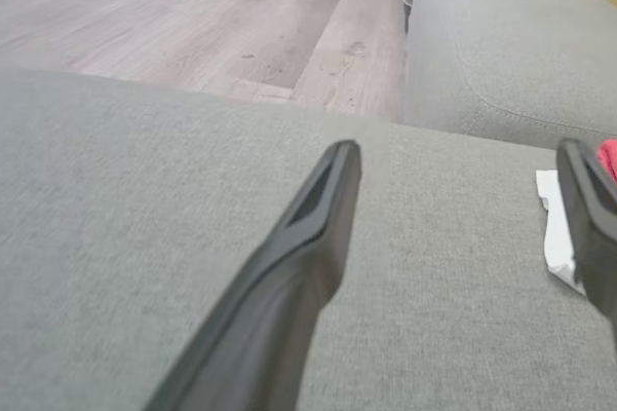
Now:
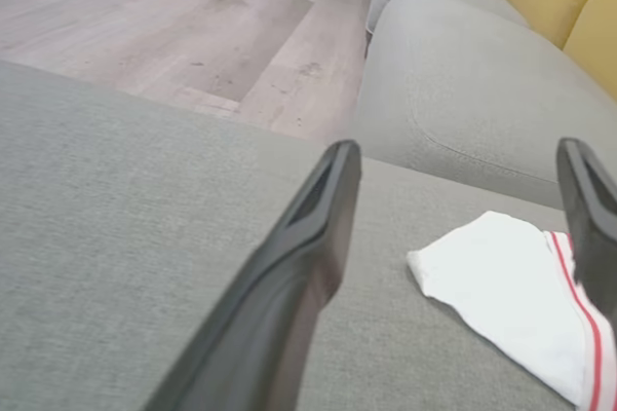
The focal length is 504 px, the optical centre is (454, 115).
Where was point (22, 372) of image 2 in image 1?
[159, 365]
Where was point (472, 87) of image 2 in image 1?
[523, 48]
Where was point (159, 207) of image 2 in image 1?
[252, 198]
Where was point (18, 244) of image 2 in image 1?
[132, 246]
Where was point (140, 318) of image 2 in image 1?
hidden
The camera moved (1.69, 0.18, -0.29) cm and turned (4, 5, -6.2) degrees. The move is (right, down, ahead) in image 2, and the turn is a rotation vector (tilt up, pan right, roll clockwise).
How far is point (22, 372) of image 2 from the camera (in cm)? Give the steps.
In image 1: (159, 365)
Lens distortion: too large to triangulate
Depth ≈ 17.0 cm
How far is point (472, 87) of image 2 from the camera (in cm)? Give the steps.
In image 1: (523, 48)
Lens distortion: small
Corrected for the turn = (523, 48) rotated by (-4, -5, 6.2) degrees = (483, 89)
Parallax in x = 483 − 472 = 11 px
Pixels from centre = 483 − 454 = 29 px
Depth = (focal length × move right − pixels from centre × move ahead) / parallax = (504 × 1.69 − 29 × (-0.29)) / 11 = (851.76 − (-8.41)) / 11 = 860.17 / 11 = 78.2 cm
